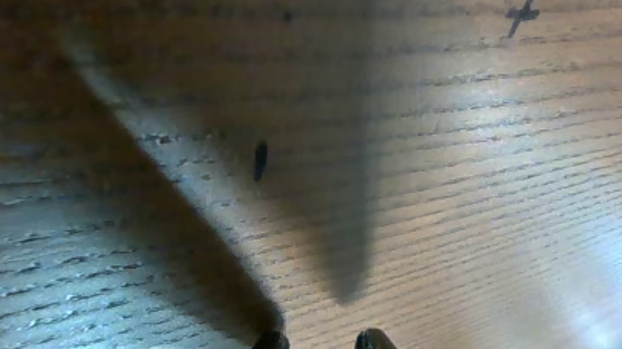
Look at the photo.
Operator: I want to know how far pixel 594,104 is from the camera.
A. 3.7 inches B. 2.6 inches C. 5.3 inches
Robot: A
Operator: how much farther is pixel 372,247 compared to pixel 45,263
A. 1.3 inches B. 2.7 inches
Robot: A
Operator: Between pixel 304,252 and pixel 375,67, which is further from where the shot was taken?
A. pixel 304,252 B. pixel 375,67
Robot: A
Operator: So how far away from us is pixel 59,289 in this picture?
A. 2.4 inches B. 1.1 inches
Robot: A
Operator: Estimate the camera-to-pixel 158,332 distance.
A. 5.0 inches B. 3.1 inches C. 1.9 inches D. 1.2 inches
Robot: B
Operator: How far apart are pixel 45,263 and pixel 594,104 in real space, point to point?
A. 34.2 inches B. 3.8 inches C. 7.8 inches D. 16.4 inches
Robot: B
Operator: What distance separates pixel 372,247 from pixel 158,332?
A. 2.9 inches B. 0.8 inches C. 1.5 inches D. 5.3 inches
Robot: C
